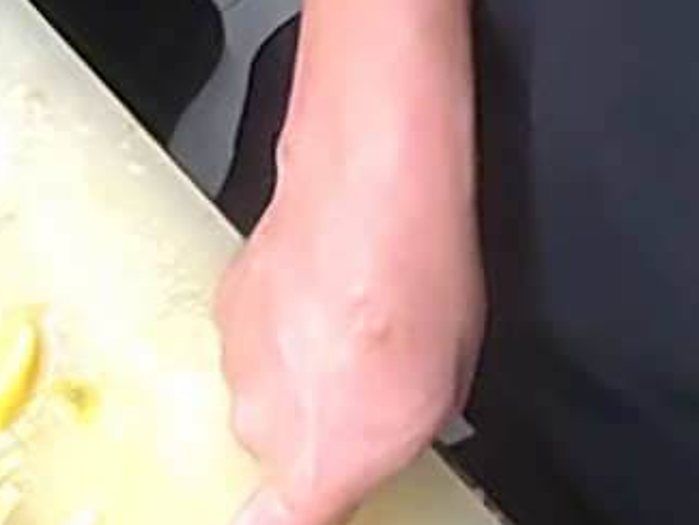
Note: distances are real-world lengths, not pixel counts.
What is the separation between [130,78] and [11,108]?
0.867m

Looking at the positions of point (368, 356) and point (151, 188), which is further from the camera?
point (151, 188)

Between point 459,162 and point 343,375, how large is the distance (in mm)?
65

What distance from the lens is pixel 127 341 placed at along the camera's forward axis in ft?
1.470

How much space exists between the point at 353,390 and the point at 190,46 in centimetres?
107.0

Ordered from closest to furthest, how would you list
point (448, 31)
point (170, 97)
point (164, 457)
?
point (448, 31)
point (164, 457)
point (170, 97)

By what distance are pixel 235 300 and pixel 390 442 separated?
0.060m

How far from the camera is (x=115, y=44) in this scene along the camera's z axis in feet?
4.121

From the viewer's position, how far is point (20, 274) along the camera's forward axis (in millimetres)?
455

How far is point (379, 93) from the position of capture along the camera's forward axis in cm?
35.4

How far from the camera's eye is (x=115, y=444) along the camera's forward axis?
1.435ft

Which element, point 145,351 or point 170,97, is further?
point 170,97

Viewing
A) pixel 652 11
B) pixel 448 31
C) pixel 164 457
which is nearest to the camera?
pixel 652 11

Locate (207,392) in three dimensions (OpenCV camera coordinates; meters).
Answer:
(-0.048, 0.044, 0.446)

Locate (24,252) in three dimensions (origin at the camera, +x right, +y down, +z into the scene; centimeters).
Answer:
(-11.3, -0.3, 45.8)

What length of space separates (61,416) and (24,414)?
0.040ft

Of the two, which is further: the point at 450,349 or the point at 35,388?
the point at 35,388

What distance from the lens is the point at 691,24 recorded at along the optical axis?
27.3cm

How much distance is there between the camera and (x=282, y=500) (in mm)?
384

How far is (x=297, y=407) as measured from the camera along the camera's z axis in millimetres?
373

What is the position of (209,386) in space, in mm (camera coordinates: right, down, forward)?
(-47, 42, 446)

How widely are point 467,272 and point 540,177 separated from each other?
3.2 centimetres

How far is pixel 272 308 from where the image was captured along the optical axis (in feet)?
1.220
